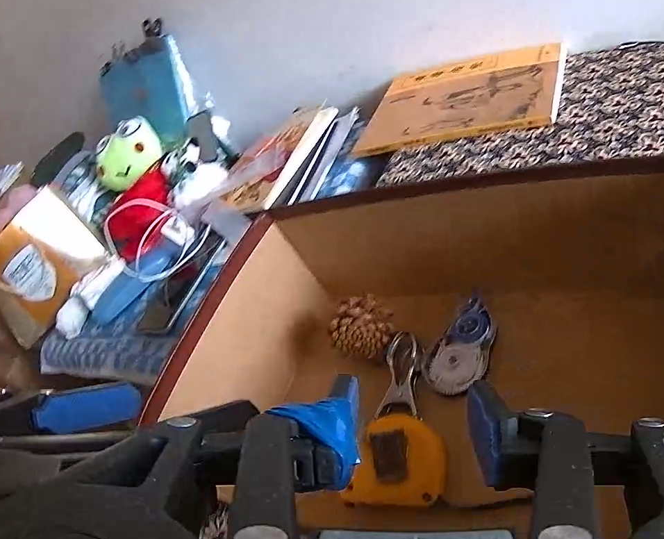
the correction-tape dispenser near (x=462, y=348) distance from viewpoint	34.3 cm.
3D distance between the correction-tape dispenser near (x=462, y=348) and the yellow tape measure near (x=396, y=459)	9.6 cm.
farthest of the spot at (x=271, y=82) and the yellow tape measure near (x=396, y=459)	The spot at (x=271, y=82).
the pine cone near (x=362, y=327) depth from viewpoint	36.1 cm.
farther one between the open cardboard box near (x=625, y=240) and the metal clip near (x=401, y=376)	The metal clip.
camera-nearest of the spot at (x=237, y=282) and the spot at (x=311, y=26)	The spot at (x=237, y=282).
